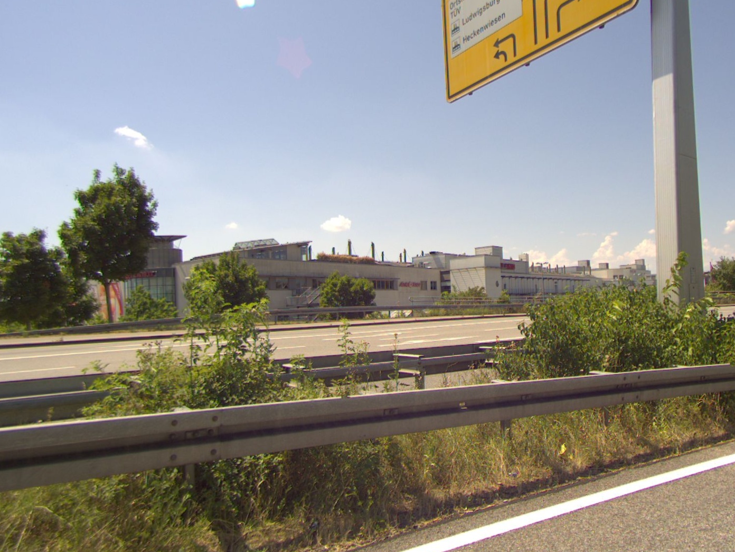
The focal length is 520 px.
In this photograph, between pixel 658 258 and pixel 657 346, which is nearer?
pixel 657 346

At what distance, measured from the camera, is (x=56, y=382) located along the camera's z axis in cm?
889

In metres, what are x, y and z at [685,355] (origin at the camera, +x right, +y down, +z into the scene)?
(3.85, 0.92, 5.94)

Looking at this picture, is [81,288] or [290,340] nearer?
[290,340]

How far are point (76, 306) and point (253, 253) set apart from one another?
41432 mm

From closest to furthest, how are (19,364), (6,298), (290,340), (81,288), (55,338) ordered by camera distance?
1. (19,364)
2. (290,340)
3. (55,338)
4. (6,298)
5. (81,288)

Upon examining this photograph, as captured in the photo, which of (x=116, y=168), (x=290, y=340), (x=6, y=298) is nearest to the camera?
(x=290, y=340)

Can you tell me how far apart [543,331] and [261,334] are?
353 cm

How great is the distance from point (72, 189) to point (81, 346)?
546 inches

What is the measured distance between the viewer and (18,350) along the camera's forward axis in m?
14.8

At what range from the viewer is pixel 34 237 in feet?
104

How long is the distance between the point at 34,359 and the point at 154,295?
203ft

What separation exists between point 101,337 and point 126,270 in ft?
28.1

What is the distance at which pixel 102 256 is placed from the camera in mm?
25985

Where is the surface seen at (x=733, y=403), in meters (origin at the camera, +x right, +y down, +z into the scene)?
(4.26, 1.43, 5.66)

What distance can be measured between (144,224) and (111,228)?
151cm

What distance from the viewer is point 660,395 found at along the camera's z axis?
18.0ft

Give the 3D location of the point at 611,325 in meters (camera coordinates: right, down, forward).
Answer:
(2.97, 0.58, 6.08)

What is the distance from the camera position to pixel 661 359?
20.0ft

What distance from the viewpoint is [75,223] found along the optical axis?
85.2 feet

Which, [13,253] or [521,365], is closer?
[521,365]

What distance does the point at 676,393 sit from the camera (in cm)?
553

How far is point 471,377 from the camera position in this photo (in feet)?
19.1
